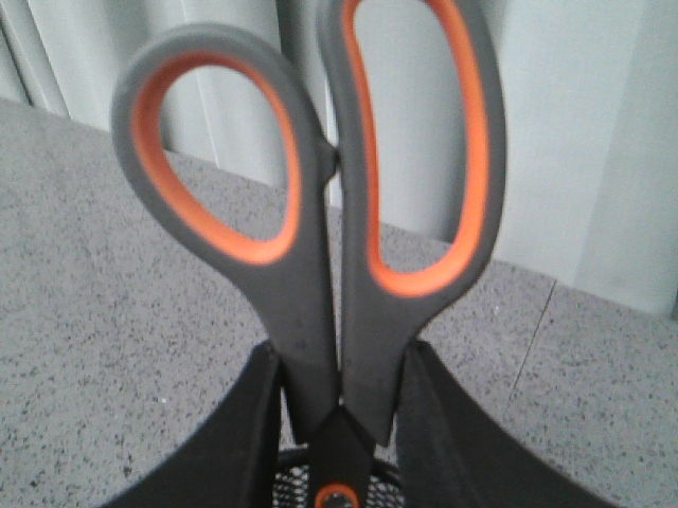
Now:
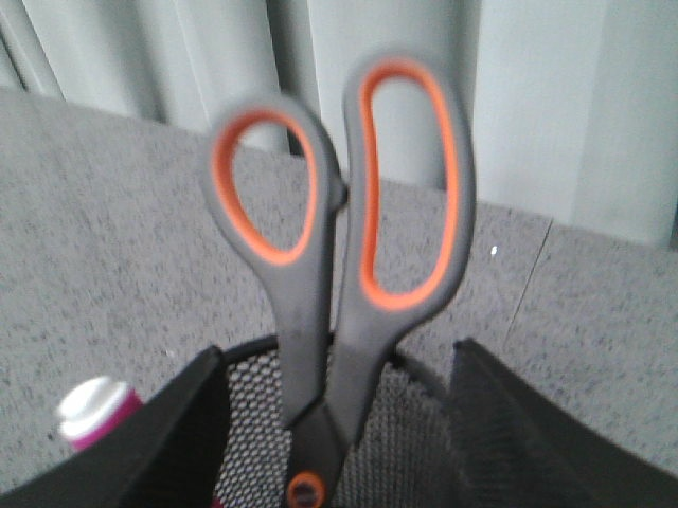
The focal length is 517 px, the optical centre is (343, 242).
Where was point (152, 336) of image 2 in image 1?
[144, 380]
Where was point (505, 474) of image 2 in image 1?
on the gripper
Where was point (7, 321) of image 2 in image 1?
out of view
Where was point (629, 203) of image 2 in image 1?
[633, 270]
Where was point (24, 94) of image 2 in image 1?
[30, 110]
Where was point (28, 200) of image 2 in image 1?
[25, 223]
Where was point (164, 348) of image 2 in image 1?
[156, 394]
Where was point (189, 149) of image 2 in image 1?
[193, 180]
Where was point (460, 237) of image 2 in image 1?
moved
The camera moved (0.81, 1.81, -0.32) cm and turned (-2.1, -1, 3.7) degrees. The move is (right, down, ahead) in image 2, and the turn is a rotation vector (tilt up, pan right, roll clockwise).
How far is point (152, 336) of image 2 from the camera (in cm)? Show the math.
Same point in image 1: (144, 380)
Lens distortion: small
With the camera's turn undone = (144, 380) rotated by (2.1, 1, -3.7) degrees = (165, 371)
Shift in y = 371 - 336 = 35 px
Pixels from centre = 371 - 242 = 129 px
Depth = (focal length * move down - pixels from centre * move ahead) / shift = (517 * 1.81 - 129 * (-0.32)) / 35 = (935.77 - (-41.28)) / 35 = 977.05 / 35 = 27.9 cm
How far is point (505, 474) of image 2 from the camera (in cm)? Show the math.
Same point in image 1: it moves with the camera, so can't triangulate
Estimated depth ~ 8.3 cm
